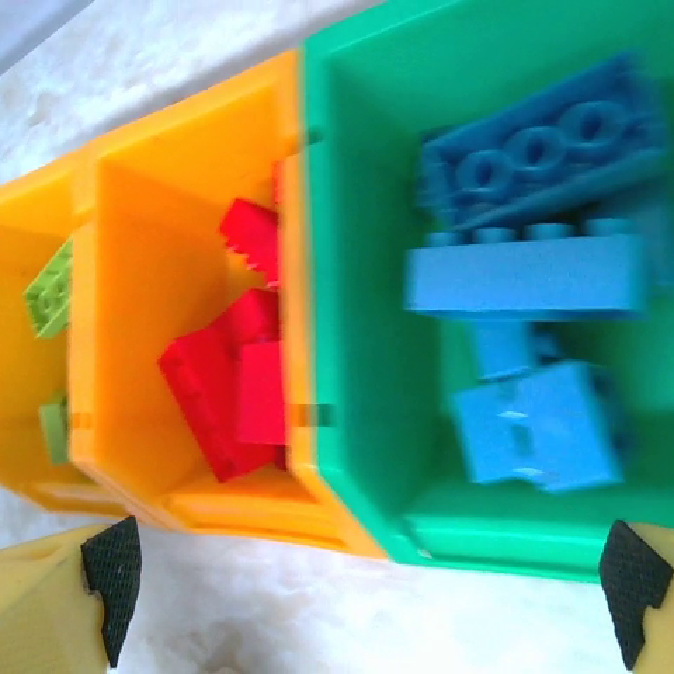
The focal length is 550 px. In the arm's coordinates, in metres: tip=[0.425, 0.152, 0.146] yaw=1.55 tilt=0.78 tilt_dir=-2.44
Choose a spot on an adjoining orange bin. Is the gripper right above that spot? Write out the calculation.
Adjoining orange bin: pixel (14, 225)
Spot straight below the gripper: (526, 484)
Gap right in the image ≈ -0.274 m
Gap up in the image ≈ 0.123 m
Image right, in the arm's axes = (cos(yaw), sin(yaw)) = (cos(1.55), sin(1.55)) = (0.021, 1.000)
Image up, in the arm's axes = (-sin(yaw), cos(yaw)) = (-1.000, 0.021)
Move = gap right × image right + gap up × image up = -0.274 × (0.021, 1.000) + 0.123 × (-1.000, 0.021) = (-0.129, -0.271) m
New position = tip + move = (0.425, 0.152) + (-0.129, -0.271) = (0.296, -0.119) m
Length of the move = √((-0.129)² + (-0.271)²) = 0.300 m
Lined up (within 0.02 m)? 0.300 ≥ 0.02, so no
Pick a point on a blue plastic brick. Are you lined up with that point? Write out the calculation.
Blue plastic brick: pixel (587, 136)
Spot straight below the gripper: (526, 484)
Gap right in the image ≈ 0.025 m
Gap up in the image ≈ 0.100 m
Image right, in the arm's axes = (cos(yaw), sin(yaw)) = (cos(1.55), sin(1.55)) = (0.021, 1.000)
Image up, in the arm's axes = (-sin(yaw), cos(yaw)) = (-1.000, 0.021)
Move = gap right × image right + gap up × image up = 0.025 × (0.021, 1.000) + 0.100 × (-1.000, 0.021) = (-0.099, 0.027) m
New position = tip + move = (0.425, 0.152) + (-0.099, 0.027) = (0.326, 0.179) m
Length of the move = √((-0.099)² + 0.027²) = 0.103 m
Lined up (within 0.02 m)? 0.103 ≥ 0.02, so no
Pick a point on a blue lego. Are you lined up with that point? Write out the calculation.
Blue lego: pixel (643, 204)
Spot straight below the gripper: (526, 484)
Gap right in the image ≈ 0.036 m
Gap up in the image ≈ 0.084 m
Image right, in the arm's axes = (cos(yaw), sin(yaw)) = (cos(1.55), sin(1.55)) = (0.021, 1.000)
Image up, in the arm's axes = (-sin(yaw), cos(yaw)) = (-1.000, 0.021)
Move = gap right × image right + gap up × image up = 0.036 × (0.021, 1.000) + 0.084 × (-1.000, 0.021) = (-0.083, 0.038) m
New position = tip + move = (0.425, 0.152) + (-0.083, 0.038) = (0.342, 0.190) m
Length of the move = √((-0.083)² + 0.038²) = 0.091 m
Lined up (within 0.02 m)? 0.091 ≥ 0.02, so no
